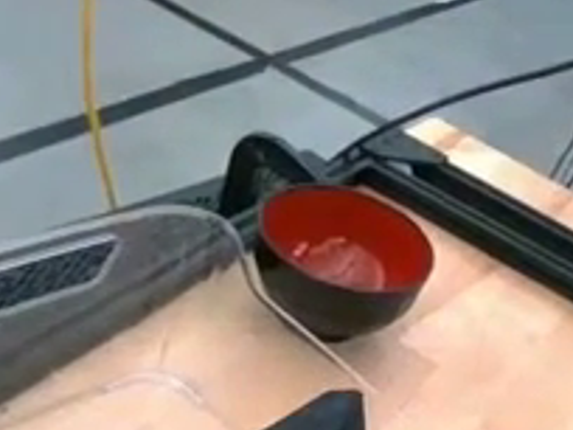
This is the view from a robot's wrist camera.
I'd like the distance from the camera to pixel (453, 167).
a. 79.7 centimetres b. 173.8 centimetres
a. 79.7 centimetres
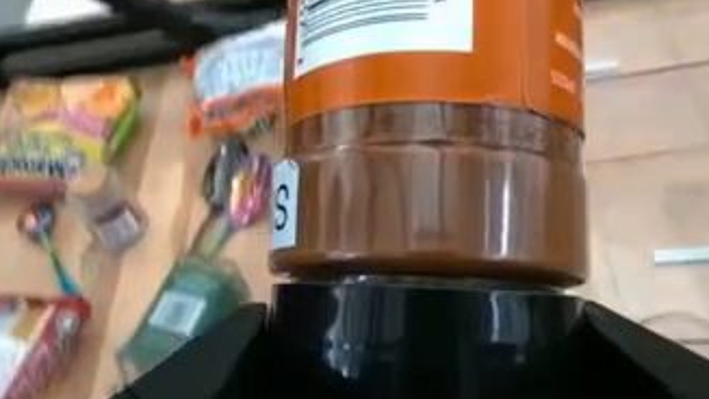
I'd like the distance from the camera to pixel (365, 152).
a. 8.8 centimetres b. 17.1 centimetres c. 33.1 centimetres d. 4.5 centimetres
a. 8.8 centimetres
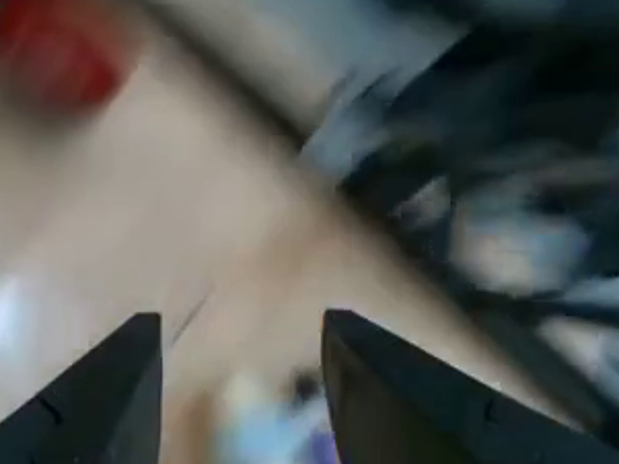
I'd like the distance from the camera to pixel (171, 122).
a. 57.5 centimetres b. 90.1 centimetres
a. 57.5 centimetres
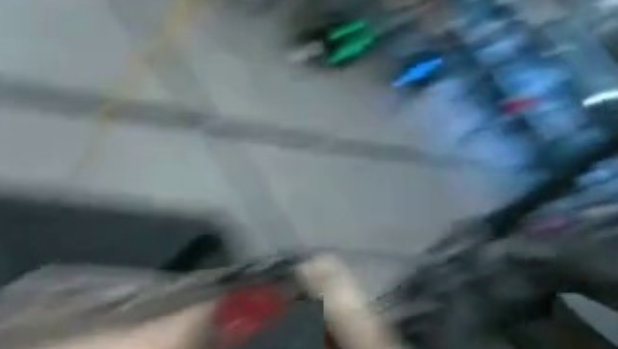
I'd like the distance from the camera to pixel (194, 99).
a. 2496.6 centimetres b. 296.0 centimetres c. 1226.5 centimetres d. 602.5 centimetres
b. 296.0 centimetres
